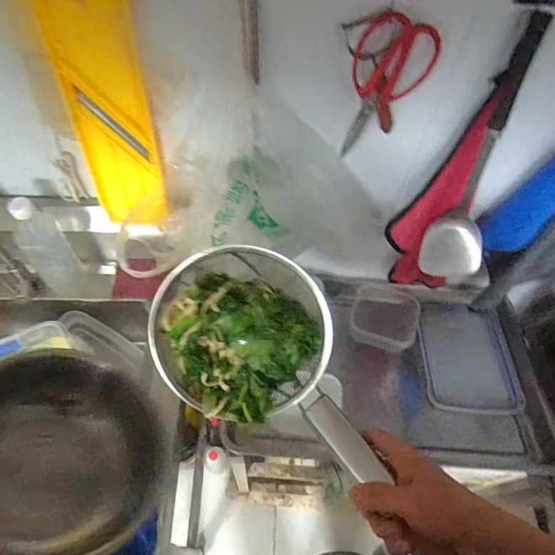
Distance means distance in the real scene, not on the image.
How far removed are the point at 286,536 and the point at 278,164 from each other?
3.834 feet

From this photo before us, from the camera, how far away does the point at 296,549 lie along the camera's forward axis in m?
1.286

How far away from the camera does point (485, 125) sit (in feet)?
1.834

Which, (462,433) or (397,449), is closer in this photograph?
(397,449)

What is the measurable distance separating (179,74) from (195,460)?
1052mm

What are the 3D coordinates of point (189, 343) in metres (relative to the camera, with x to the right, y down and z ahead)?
(-0.100, 0.076, 0.493)

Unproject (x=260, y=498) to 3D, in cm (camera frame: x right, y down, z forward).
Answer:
(-5.2, 68.2, 133.1)

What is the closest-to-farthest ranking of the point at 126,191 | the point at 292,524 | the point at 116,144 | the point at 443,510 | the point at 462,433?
the point at 443,510
the point at 116,144
the point at 126,191
the point at 462,433
the point at 292,524

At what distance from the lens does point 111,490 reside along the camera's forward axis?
0.539 metres

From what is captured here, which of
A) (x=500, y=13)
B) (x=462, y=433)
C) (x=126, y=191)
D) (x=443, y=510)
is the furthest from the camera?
(x=462, y=433)

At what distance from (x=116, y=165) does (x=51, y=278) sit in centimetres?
26.6

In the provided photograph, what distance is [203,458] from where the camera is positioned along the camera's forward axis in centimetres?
125.6

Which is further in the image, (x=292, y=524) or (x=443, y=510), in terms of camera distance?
(x=292, y=524)

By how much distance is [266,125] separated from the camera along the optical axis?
1.891 feet

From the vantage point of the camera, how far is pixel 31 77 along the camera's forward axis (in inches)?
21.59

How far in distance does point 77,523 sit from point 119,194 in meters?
0.454

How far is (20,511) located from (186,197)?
0.458 meters

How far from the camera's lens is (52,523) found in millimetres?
506

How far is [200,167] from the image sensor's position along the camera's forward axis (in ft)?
2.099

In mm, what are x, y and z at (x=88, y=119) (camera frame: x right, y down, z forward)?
(-251, -210, 576)

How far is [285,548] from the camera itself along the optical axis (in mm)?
1285

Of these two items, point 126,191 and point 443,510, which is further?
point 126,191

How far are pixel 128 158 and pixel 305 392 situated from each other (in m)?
0.414
